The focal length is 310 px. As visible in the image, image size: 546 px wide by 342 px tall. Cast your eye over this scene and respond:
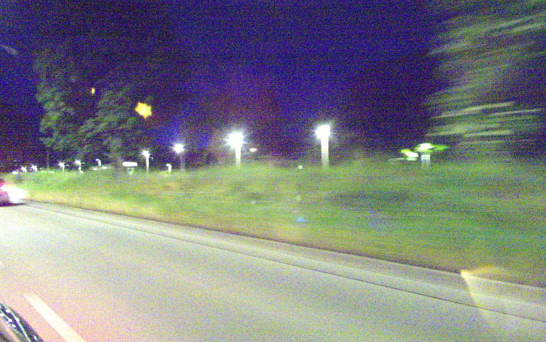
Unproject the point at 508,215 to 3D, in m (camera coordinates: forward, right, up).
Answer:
(5.12, 3.82, -0.71)

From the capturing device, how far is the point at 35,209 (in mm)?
14570

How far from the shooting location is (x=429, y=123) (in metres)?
24.3

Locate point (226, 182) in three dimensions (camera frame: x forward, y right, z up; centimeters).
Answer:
(1037, -159, -36)

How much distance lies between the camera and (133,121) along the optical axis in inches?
562

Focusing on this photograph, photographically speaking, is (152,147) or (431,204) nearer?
(431,204)

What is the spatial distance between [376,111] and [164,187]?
18586 mm

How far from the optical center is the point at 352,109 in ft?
97.1

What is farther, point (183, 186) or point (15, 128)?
point (15, 128)

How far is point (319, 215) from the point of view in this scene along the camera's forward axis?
22.5 feet

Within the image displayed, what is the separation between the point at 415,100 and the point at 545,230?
68.8ft

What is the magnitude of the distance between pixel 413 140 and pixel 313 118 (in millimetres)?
9681

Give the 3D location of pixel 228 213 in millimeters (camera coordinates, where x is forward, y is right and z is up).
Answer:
(7493, -1093, -1020)

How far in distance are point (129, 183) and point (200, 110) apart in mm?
25650

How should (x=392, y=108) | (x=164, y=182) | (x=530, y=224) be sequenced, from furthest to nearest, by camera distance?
1. (x=392, y=108)
2. (x=164, y=182)
3. (x=530, y=224)

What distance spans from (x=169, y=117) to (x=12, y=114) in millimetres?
37350

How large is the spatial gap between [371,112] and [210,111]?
60.8 ft

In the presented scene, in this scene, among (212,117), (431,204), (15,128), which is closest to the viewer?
(431,204)

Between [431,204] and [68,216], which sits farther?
[68,216]

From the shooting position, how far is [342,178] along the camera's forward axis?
8182 mm

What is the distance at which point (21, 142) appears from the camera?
128ft

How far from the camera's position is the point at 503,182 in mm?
6013

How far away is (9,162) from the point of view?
36989 millimetres
